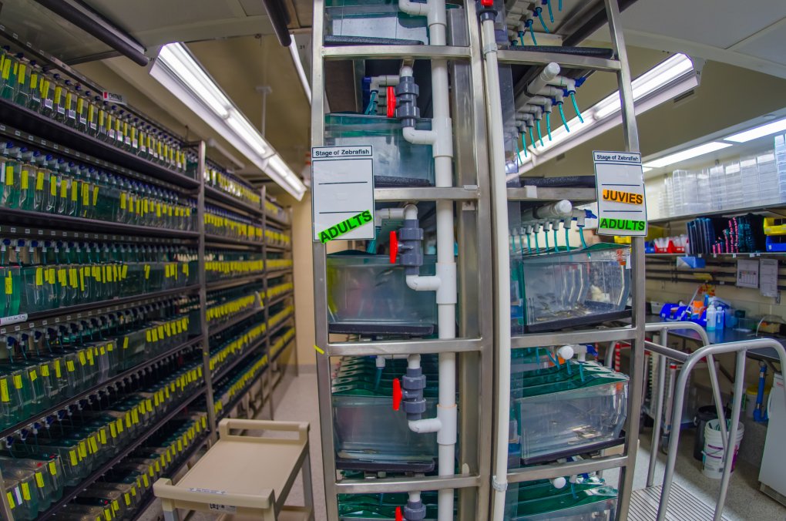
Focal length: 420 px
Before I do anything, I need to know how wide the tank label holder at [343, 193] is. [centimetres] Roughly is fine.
approx. 16 centimetres
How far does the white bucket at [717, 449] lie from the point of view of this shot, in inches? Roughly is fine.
approx. 105 inches
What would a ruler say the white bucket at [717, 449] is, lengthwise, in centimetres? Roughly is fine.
approx. 37 centimetres
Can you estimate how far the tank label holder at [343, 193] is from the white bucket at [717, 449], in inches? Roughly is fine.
approx. 118 inches
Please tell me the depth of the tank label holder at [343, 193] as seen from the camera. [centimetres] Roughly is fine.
approx. 115 centimetres
